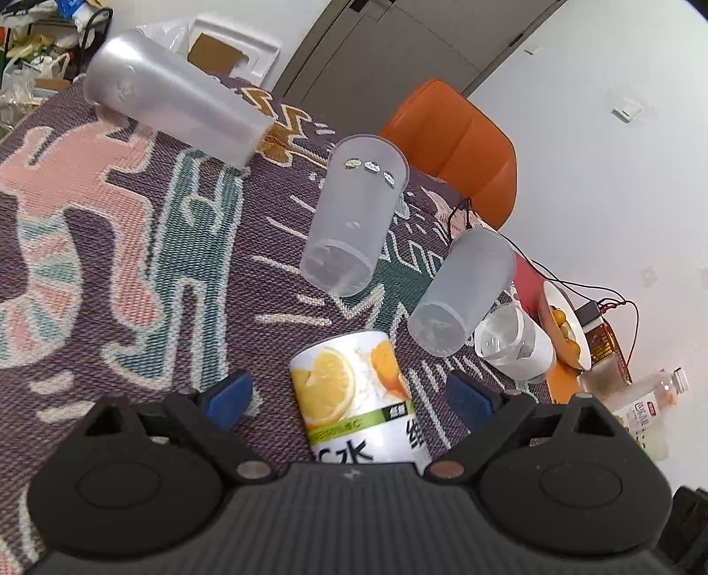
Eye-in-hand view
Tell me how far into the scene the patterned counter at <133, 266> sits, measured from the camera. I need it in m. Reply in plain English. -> 0.17 m.
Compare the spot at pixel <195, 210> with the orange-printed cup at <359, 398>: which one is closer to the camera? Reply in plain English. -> The orange-printed cup at <359, 398>, I think.
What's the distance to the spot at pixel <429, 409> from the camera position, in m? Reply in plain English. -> It's 0.25 m away.
